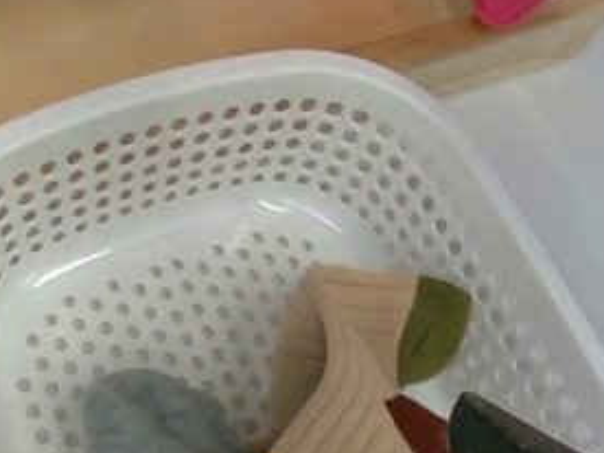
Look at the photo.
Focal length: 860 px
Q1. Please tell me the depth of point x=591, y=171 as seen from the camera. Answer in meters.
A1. 0.498 m.

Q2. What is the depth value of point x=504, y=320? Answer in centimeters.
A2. 37.0 cm.

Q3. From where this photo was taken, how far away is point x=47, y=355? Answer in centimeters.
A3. 36.0 cm.

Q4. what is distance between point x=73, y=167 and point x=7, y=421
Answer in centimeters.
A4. 10.9 cm.

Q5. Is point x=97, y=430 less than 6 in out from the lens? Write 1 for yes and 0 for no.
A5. 0

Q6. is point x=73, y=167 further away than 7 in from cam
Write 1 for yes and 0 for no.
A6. 1

